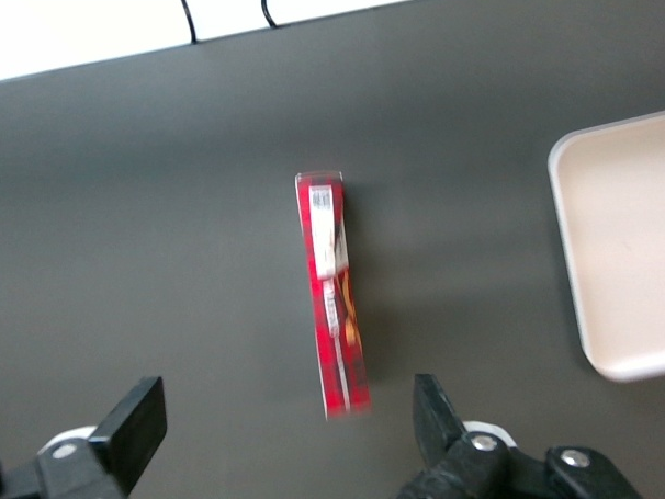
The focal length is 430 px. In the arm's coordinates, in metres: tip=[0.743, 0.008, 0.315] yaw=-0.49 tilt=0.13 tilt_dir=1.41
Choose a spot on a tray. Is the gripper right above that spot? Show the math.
Tray: at (610, 247)
Spot straight below the gripper: (311, 291)
Offset right in the image ≈ 0.319 m
Offset up in the image ≈ 0.031 m
Image right, in the arm's axes = (cos(yaw), sin(yaw)) = (cos(-0.49), sin(-0.49)) = (0.882, -0.471)
Image up, in the arm's axes = (-sin(yaw), cos(yaw)) = (0.471, 0.882)
Move = offset right × image right + offset up × image up = 0.319 × (0.882, -0.471) + 0.031 × (0.471, 0.882) = (0.296, -0.123) m
New position = tip + move = (0.743, 0.008) + (0.296, -0.123) = (1.039, -0.115) m
Length of the move = √(0.296² + (-0.123)²) = 0.321 m
Lined up (within 0.02 m)? 0.321 ≥ 0.02, so no
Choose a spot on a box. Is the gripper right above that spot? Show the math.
Box: at (334, 291)
Spot straight below the gripper: (311, 291)
Offset right in the image ≈ 0.019 m
Offset up in the image ≈ 0.000 m
Image right, in the arm's axes = (cos(yaw), sin(yaw)) = (cos(-0.49), sin(-0.49)) = (0.882, -0.471)
Image up, in the arm's axes = (-sin(yaw), cos(yaw)) = (0.471, 0.882)
Move = offset right × image right + offset up × image up = 0.019 × (0.882, -0.471) + 0.000 × (0.471, 0.882) = (0.017, -0.009) m
New position = tip + move = (0.743, 0.008) + (0.017, -0.009) = (0.760, -0.001) m
Length of the move = √(0.017² + (-0.009)²) = 0.019 m
Lined up (within 0.02 m)? 0.019 < 0.02, so yes
